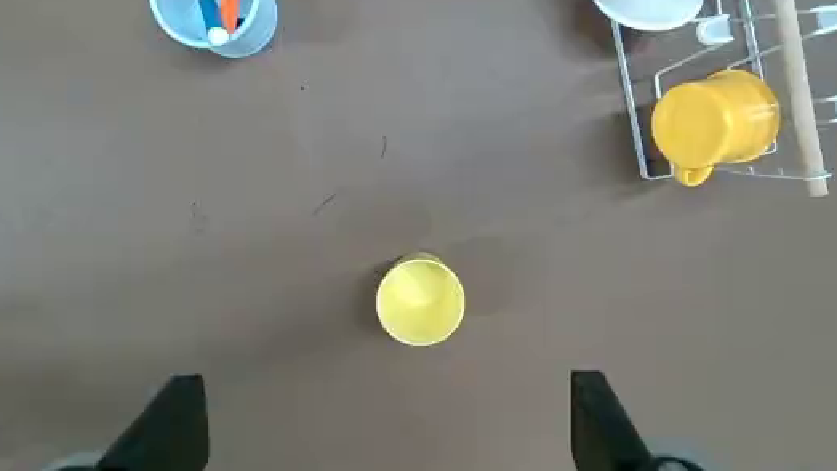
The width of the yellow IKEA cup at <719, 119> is nine centimetres.
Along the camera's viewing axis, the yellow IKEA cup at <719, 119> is forty-five centimetres out.
